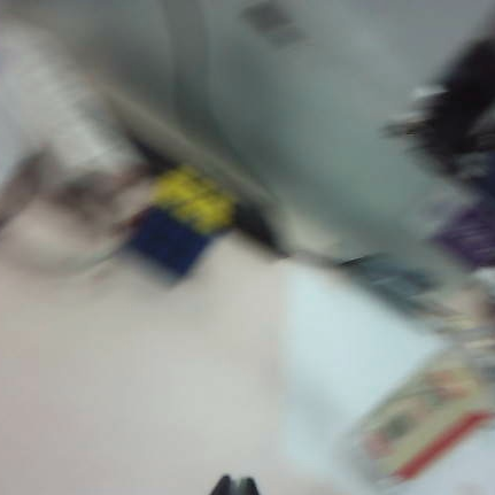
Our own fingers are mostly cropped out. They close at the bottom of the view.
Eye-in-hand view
if the hand moves 0.7 m straight ahead, does it still fall short of the colour cube seen at (180, 219)
Answer yes or no.
Answer:
No.
Exercise: find the lateral displacement from the fingertips to the colour cube seen at (180, 219). Round it.
Answer:
It's 0.08 m left.
Give me the depth of the bottle seen at (427, 418). Round it.
Answer:
0.37 m.
Measure the sideways offset of the bottle seen at (427, 418) from the jaws. Round it.
Answer:
About 0.11 m right.
